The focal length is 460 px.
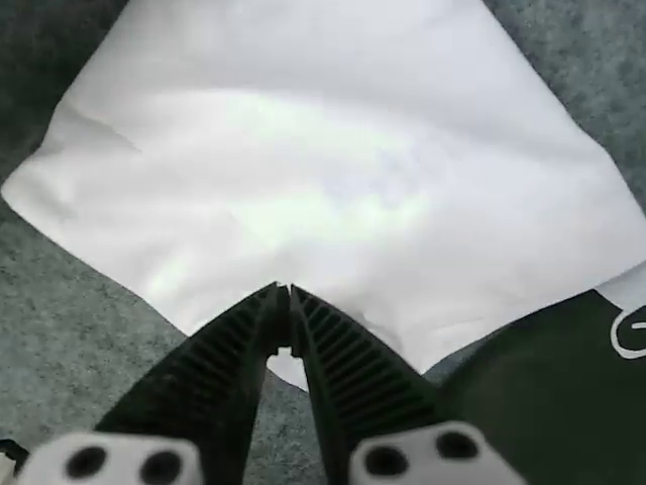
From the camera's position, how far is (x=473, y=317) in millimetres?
181

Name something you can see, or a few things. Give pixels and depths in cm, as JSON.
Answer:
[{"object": "dark shirt", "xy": [545, 395], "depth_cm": 19.1}]

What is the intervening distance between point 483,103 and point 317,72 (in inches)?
2.21

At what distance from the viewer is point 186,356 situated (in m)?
0.099

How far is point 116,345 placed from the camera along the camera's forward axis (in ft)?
0.683

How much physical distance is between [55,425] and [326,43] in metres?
0.223

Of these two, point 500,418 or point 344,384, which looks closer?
point 344,384

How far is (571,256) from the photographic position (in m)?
0.172

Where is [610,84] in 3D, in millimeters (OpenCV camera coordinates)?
(100, -52, 156)

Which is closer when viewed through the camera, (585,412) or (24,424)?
(585,412)

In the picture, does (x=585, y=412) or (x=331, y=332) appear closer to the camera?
(x=331, y=332)

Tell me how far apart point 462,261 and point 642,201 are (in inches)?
2.87

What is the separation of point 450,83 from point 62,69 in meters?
0.131

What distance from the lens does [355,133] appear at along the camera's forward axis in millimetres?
158

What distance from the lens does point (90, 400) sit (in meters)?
0.224

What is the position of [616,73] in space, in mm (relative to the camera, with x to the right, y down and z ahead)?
(101, -55, 155)

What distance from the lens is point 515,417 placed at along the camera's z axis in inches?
7.64

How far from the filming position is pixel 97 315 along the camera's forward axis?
20.1cm
